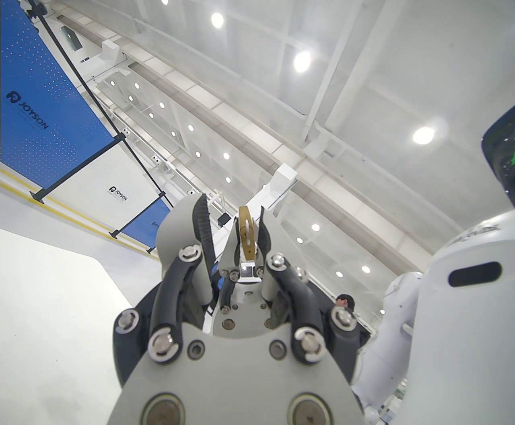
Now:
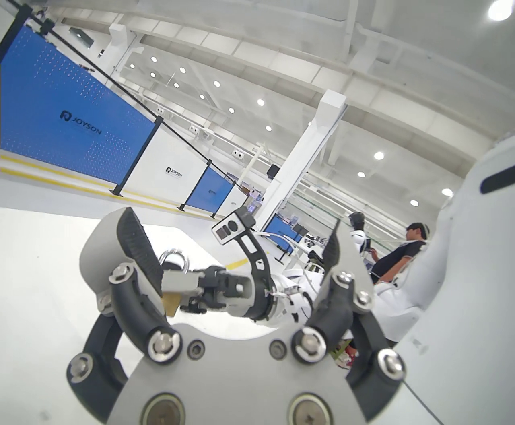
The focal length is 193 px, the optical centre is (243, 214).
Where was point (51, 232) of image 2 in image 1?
out of view
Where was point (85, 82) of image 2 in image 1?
[55, 77]
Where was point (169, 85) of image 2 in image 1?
[144, 113]
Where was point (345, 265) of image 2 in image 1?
moved
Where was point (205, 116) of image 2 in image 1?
[171, 151]
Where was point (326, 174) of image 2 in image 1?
hidden
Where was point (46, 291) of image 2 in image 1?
out of view
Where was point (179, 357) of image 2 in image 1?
on the gripper
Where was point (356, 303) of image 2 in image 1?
on the gripper
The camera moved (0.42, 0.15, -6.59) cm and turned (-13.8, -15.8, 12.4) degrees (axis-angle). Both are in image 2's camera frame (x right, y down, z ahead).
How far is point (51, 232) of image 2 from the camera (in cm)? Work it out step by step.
Same point in image 1: out of view, so can't triangulate
Depth by eye ≈ 40.5 cm
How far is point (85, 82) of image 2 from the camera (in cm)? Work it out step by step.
Same point in image 1: (55, 77)
Lens distortion: too large to triangulate
Depth by eye ≈ 163.1 cm
